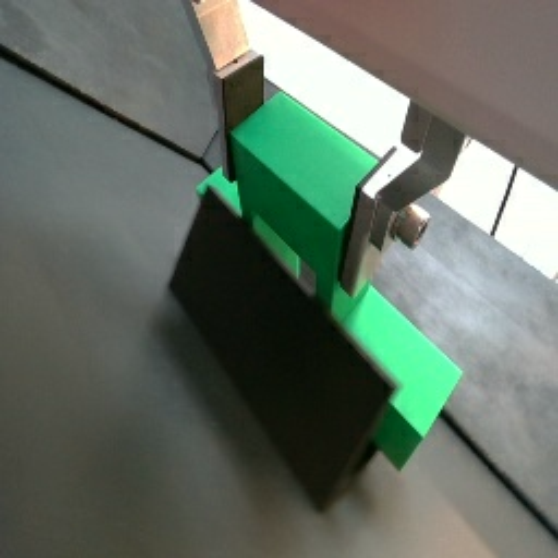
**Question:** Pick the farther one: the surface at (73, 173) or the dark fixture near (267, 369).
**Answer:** surface at (73, 173)

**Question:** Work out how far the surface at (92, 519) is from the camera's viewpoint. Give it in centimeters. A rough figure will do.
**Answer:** 8

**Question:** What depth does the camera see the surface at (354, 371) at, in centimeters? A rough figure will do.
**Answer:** 13

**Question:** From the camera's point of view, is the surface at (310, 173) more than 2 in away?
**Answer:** yes

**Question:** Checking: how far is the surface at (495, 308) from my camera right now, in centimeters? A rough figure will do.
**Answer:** 37

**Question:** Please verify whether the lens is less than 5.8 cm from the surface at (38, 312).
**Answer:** no

